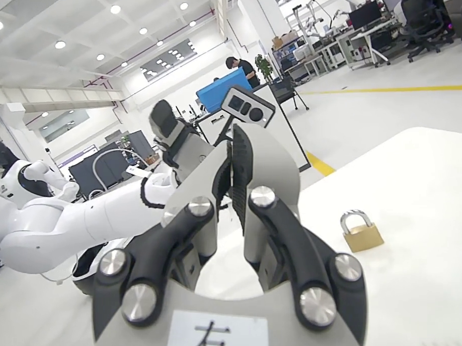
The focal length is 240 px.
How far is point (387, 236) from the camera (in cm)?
32.1
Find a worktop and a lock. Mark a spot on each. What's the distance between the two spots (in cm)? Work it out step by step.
Worktop: at (450, 214), depth ~ 29.1 cm
Lock: at (362, 230), depth ~ 32.0 cm
Difference across the image ~ 10.5 cm
Depth difference = 32.0 - 29.1 = 2.9 cm
Distance = sqrt(difference across the image**2 + depth difference**2) = sqrt(10.5**2 + 2.9**2) = 10.9 cm
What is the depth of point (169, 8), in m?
5.443
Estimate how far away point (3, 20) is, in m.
3.215
